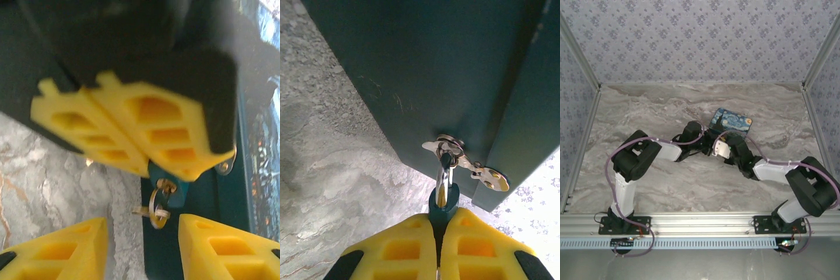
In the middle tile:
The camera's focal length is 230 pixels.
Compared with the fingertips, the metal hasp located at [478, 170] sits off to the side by 1.6 cm to the right.
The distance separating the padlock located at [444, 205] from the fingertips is 1.6 cm.
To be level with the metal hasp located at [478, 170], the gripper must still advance 0.8 cm.
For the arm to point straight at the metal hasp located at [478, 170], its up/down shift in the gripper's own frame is 2.2 cm up.
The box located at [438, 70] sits 5.6 cm from the camera.
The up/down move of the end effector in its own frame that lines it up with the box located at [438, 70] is 6.3 cm up.
